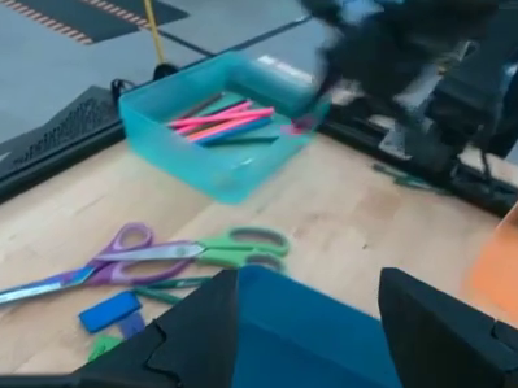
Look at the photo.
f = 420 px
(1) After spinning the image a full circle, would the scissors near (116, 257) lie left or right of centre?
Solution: left
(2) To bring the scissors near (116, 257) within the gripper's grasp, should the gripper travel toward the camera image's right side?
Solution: no
